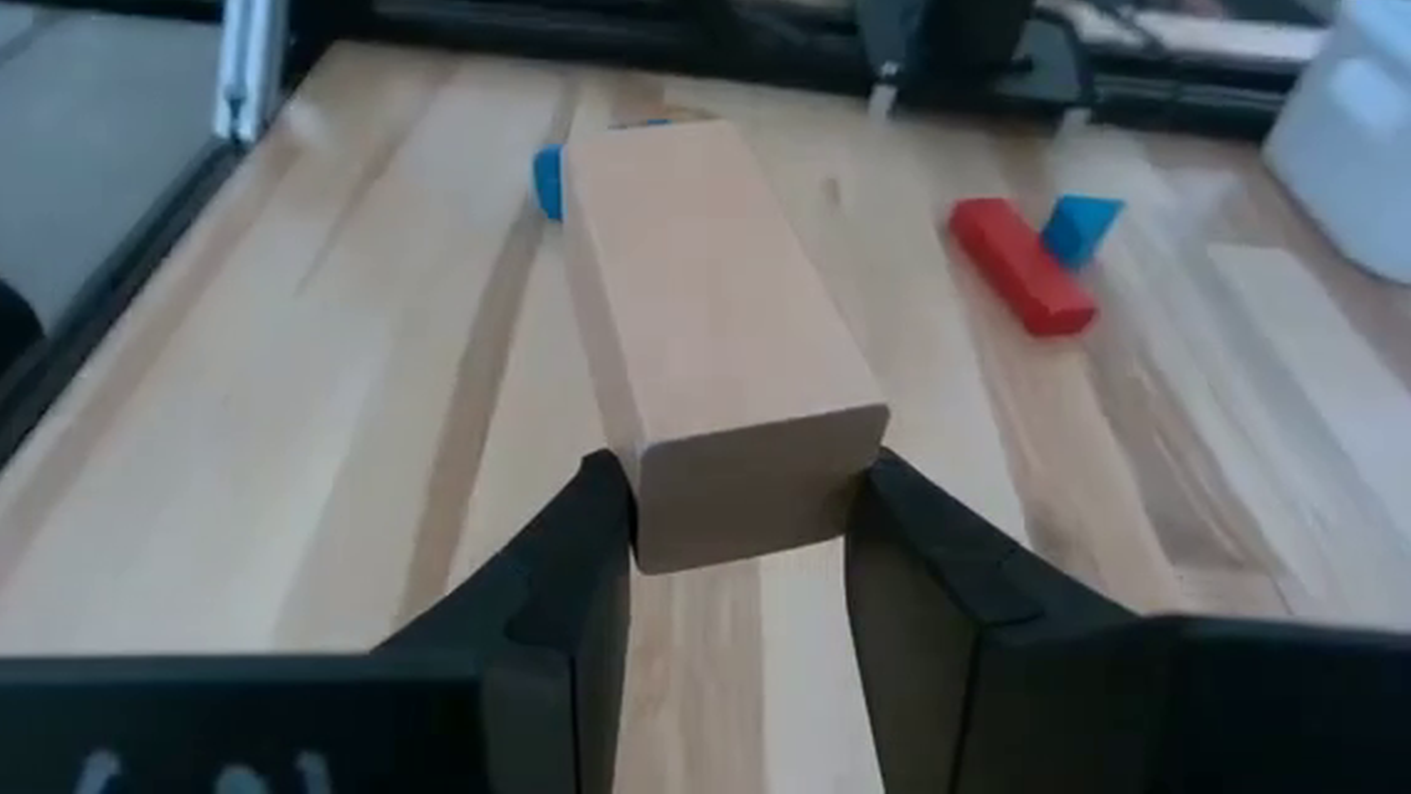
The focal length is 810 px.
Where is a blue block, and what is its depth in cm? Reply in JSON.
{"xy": [1082, 219], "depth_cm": 33.7}
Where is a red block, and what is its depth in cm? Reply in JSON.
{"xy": [1055, 306], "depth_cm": 31.6}
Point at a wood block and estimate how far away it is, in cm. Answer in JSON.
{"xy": [740, 398], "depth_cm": 8.9}
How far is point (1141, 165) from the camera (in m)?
0.424
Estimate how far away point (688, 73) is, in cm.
44.9
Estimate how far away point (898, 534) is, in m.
0.080
